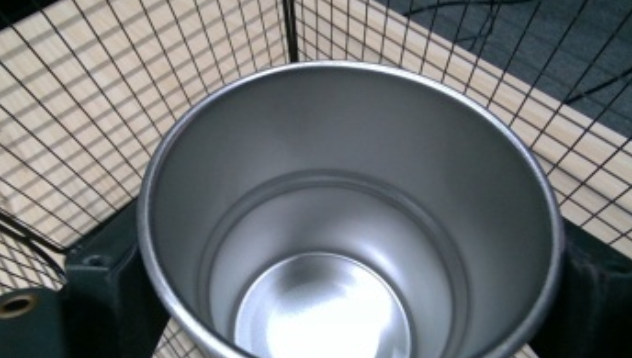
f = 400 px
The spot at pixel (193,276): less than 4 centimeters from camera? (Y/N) N
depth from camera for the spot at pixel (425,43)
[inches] Approximately 13.3 inches.
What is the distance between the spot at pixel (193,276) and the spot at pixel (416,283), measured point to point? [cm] It's about 6.1 centimeters.
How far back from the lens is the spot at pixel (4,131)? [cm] Looks like 30.5 centimeters.
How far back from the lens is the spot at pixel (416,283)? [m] Around 0.112 meters.
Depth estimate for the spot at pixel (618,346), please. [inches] 2.5 inches.
